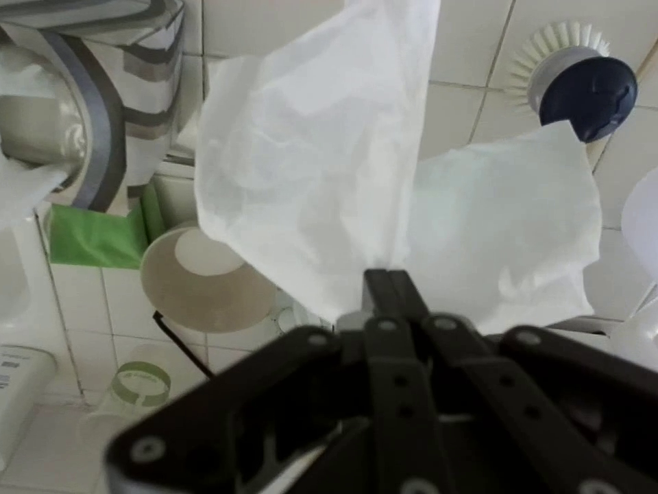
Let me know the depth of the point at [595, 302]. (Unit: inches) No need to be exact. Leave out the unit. 21
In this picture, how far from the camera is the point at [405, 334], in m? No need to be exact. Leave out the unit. 0.12
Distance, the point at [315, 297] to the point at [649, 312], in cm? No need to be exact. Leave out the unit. 36
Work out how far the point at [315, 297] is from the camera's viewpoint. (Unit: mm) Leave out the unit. 174
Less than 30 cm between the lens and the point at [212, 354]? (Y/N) N
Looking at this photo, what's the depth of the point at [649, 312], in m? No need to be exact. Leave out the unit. 0.42
